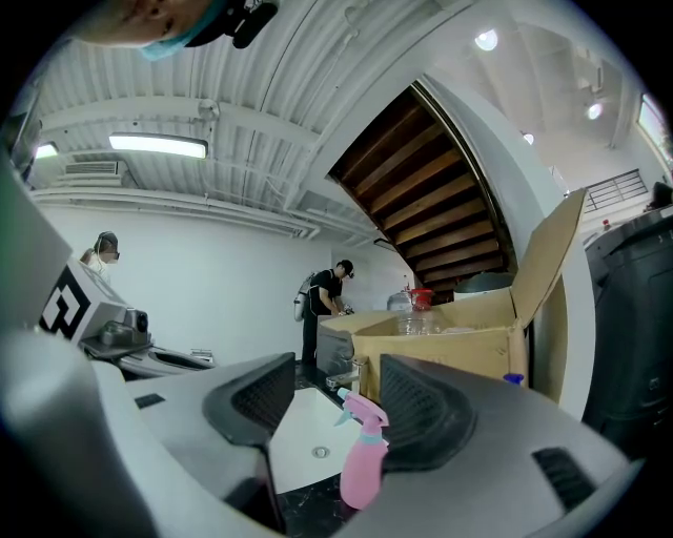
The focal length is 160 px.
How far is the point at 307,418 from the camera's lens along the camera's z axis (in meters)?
0.44

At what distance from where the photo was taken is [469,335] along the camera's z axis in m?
0.24

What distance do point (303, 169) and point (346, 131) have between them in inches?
23.59

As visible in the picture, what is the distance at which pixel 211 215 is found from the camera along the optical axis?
1888mm

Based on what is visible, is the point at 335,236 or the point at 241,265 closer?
the point at 241,265

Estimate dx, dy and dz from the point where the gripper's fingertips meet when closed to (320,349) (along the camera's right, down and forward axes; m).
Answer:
(-0.136, 0.602, 1.144)

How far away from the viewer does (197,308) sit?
1.69 m

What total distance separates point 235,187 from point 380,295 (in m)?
3.35

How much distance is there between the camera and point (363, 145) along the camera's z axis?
140.8 cm

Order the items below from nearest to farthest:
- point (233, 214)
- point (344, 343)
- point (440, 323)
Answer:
point (440, 323) < point (344, 343) < point (233, 214)

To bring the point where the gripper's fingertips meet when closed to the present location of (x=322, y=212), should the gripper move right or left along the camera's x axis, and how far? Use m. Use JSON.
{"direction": "left", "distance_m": 0.211}

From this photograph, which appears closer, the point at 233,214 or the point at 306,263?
the point at 233,214

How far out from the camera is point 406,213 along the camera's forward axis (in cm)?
176.3

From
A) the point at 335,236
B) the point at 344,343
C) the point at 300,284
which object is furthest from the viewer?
the point at 335,236

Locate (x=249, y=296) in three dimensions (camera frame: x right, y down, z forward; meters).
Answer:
(-1.260, 0.367, 2.111)

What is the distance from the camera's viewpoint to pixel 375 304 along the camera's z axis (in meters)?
3.45

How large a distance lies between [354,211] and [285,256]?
1404 mm

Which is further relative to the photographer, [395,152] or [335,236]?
[335,236]

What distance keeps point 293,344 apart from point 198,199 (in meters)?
2.49

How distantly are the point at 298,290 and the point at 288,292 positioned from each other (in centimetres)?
16.4

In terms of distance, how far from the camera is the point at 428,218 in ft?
5.67

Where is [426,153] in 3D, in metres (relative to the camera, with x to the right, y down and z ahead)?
(0.848, -1.120, 1.194)

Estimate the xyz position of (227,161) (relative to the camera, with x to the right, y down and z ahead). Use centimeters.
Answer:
(-120.4, -121.3, 133.6)

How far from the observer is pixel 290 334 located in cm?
230.4

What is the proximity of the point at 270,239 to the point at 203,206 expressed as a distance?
1121mm

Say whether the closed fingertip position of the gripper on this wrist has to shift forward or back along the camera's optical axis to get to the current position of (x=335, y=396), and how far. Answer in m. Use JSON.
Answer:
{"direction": "forward", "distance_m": 0.402}

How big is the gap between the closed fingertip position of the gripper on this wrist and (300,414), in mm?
606
